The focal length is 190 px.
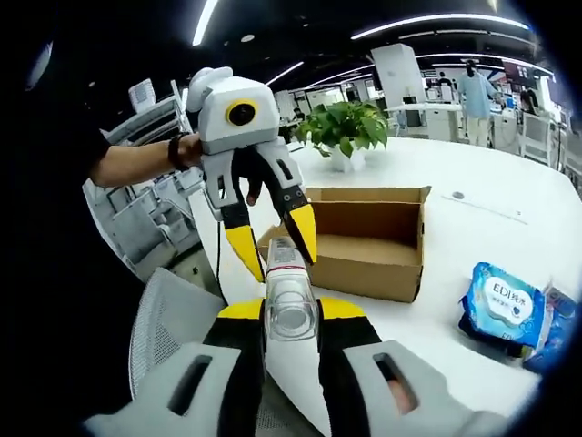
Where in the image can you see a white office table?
(508, 196)

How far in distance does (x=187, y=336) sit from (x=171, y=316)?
43mm

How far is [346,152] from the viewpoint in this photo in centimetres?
61.0

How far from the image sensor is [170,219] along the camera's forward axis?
229.4 cm

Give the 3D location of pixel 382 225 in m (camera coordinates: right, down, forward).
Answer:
(0.187, 0.020, 0.365)

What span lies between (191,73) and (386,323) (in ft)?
14.420

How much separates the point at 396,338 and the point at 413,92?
5.583 metres

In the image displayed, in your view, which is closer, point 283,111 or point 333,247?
point 333,247

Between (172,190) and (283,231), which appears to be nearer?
(283,231)

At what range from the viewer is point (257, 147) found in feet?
0.584

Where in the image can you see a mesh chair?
(173,318)

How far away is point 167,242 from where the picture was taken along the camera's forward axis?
5.189 feet

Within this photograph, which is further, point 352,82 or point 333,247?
point 352,82

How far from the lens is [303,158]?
115.4cm

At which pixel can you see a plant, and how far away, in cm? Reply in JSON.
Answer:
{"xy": [349, 127], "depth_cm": 61.8}

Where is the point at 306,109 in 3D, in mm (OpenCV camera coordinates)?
(475, -3339, 5400)

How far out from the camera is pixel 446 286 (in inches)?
8.91

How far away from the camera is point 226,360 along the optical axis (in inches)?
1.98

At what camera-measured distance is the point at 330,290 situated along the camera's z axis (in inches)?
12.66

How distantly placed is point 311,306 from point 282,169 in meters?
0.127
